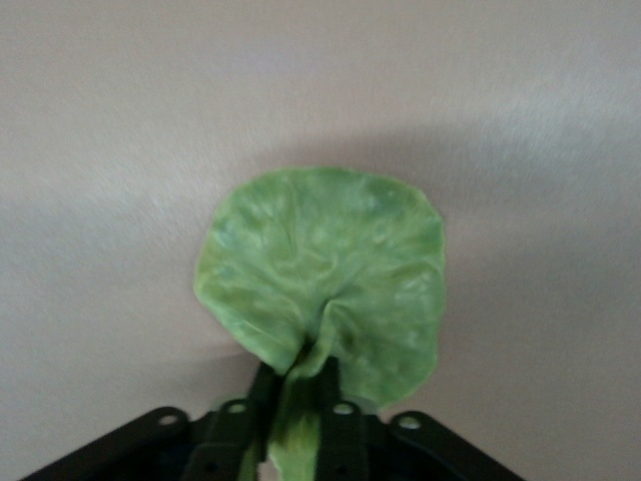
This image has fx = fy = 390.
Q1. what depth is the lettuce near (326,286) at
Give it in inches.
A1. 5.5 inches.

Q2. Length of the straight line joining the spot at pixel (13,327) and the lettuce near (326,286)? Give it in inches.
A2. 5.2 inches.

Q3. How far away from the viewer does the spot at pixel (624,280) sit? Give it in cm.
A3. 15.6 centimeters.

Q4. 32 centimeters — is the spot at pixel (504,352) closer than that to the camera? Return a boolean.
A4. True

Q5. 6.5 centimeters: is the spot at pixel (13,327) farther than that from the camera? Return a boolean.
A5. True

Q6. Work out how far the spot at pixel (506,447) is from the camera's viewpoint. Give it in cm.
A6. 16.8 centimeters.

